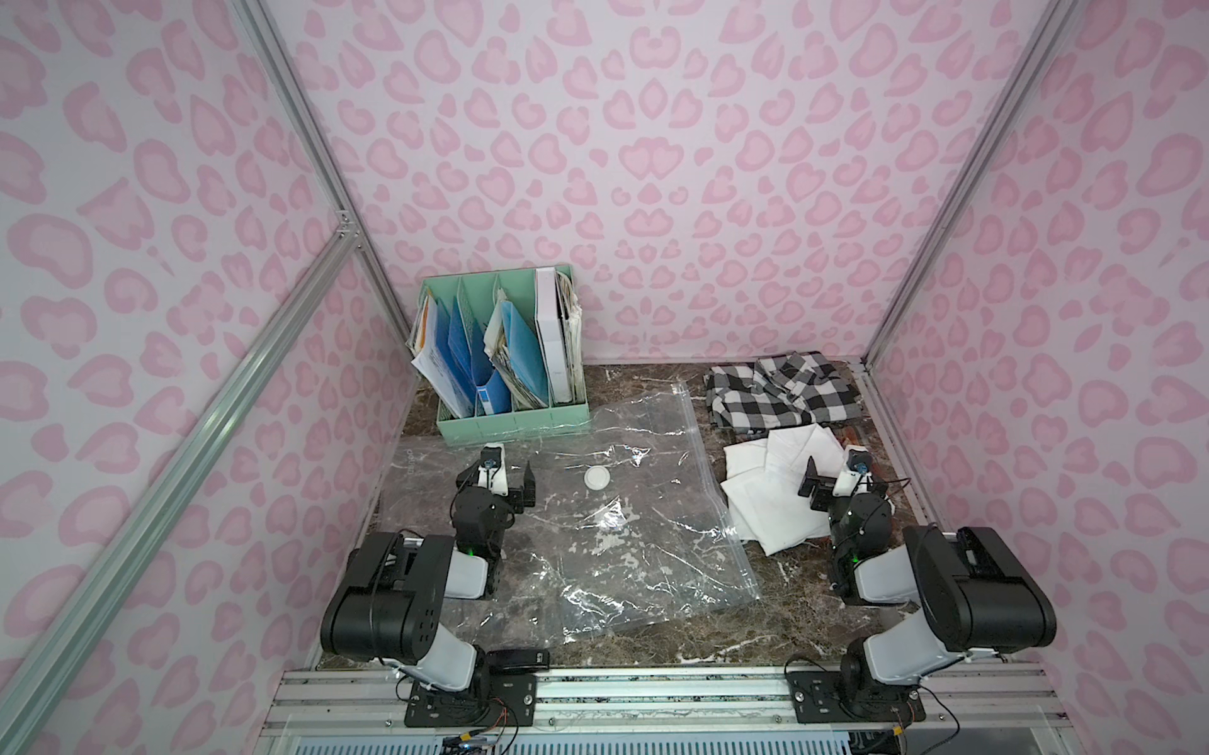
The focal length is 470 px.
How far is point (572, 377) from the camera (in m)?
1.051
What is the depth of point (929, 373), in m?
1.056
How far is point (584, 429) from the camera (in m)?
1.059
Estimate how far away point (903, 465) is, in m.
1.057
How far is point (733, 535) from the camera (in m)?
0.859
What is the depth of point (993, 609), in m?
0.451
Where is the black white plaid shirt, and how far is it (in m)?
(817, 384), 1.143 m
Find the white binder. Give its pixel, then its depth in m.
(548, 309), 0.965 m
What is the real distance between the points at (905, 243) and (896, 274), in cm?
7.9
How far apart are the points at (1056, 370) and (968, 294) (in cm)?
24.6
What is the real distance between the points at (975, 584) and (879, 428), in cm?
70.8
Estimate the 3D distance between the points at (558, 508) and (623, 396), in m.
0.332
